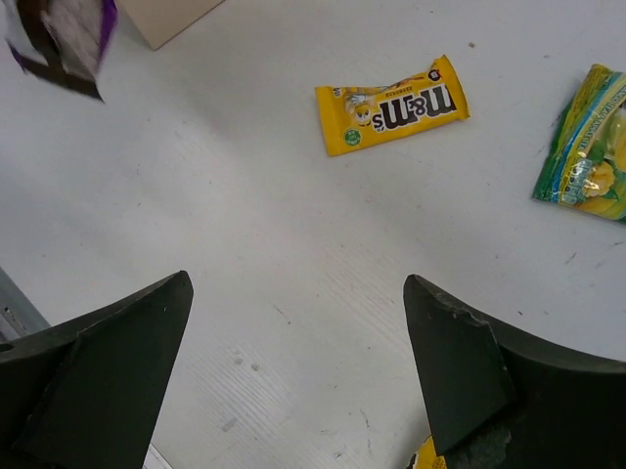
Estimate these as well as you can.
For alignment with the yellow candy pack at pixel [362, 117], the direction of travel is right.
Counting only the direction the gripper points, the yellow candy pack at pixel [362, 117] is ahead of the jaw tips by 9.2 inches.
